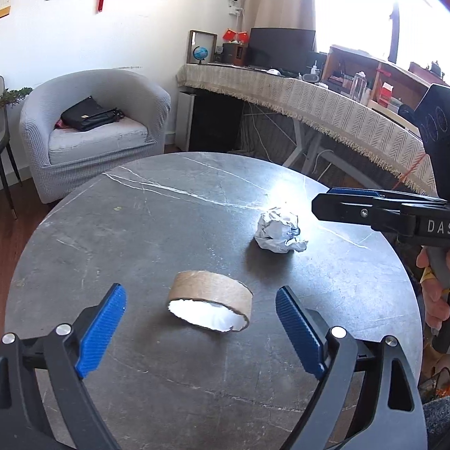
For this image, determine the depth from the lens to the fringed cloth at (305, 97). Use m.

0.685 metres

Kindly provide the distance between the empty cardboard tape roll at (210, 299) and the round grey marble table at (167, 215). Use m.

0.131 metres

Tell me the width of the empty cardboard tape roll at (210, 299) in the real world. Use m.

0.052 metres

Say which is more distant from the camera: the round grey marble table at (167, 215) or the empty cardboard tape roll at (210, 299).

the round grey marble table

